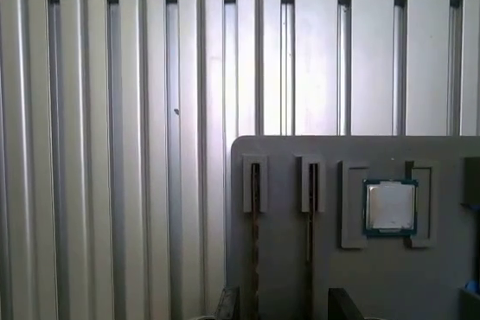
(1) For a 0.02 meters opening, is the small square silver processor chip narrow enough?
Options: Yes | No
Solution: No
